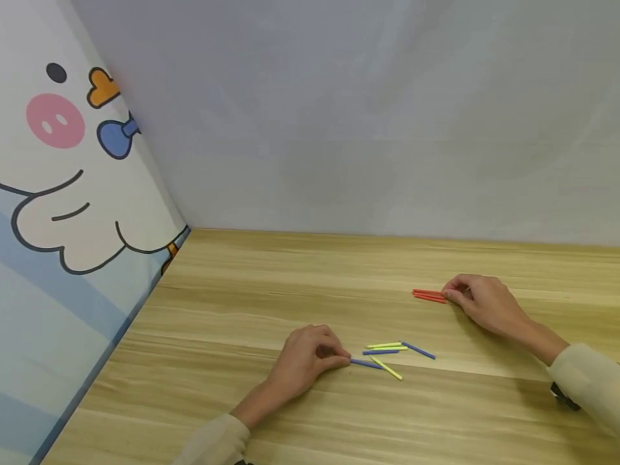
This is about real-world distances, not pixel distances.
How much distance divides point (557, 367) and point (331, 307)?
34.0 centimetres

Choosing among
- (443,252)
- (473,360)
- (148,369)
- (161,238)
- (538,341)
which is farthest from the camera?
(161,238)

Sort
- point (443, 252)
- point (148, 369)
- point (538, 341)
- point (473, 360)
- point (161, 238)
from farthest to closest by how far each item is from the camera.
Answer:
point (161, 238) → point (443, 252) → point (148, 369) → point (473, 360) → point (538, 341)

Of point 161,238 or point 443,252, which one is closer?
point 443,252

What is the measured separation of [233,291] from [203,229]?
0.232 meters

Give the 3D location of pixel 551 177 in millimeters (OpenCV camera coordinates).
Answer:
(415, -105, 557)

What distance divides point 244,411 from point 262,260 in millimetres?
350

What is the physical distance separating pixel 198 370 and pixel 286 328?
0.159 meters

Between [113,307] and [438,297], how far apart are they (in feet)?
1.957

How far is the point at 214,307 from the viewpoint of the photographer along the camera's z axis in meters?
0.645

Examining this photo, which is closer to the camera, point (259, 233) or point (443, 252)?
point (443, 252)

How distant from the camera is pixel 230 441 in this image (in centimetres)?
38.5

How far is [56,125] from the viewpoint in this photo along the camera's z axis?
0.511 m

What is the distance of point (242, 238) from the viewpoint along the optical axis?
0.772m

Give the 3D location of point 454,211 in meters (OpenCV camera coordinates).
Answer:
(0.283, -0.046, 0.637)

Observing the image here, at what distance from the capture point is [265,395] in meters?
0.427

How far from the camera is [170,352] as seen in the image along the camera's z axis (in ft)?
1.888

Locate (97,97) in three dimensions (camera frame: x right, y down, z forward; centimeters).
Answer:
(-36.2, -25.5, 56.9)

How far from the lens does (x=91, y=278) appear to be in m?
0.580

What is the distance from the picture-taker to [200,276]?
70.7cm

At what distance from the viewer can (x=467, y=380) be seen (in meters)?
0.483

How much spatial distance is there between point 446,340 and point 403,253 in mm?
203
